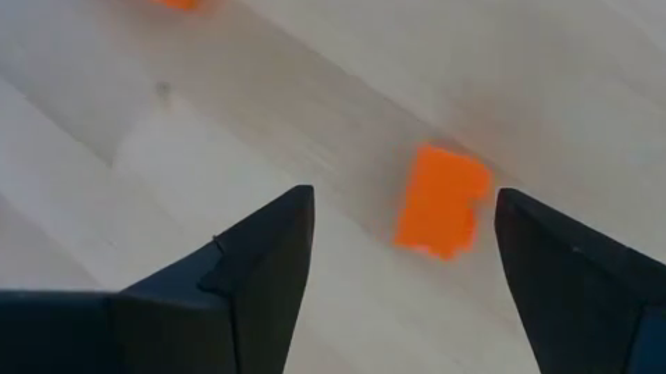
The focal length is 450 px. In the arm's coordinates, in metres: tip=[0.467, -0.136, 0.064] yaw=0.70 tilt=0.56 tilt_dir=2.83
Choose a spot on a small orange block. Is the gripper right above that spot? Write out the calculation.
Small orange block: at (449, 181)
Where the gripper would land: (440, 201)
Offset right in the picture ≈ 0.003 m
Offset up in the picture ≈ 0.007 m
Picture right, in the arm's axes = (cos(yaw), sin(yaw)) = (cos(0.70), sin(0.70)) = (0.765, 0.644)
Picture up, in the arm's axes = (-sin(yaw), cos(yaw)) = (-0.644, 0.765)
Move = offset right * picture right + offset up * picture up = 0.003 * (0.765, 0.644) + 0.007 * (-0.644, 0.765) = (-0.002, 0.007) m
Target = tip + move = (0.467, -0.136) + (-0.002, 0.007) = (0.465, -0.129) m
Length of the move = sqrt((-0.002)^2 + 0.007^2) = 0.007 m
Lined up (within 0.02 m)? 0.007 < 0.02, so yes
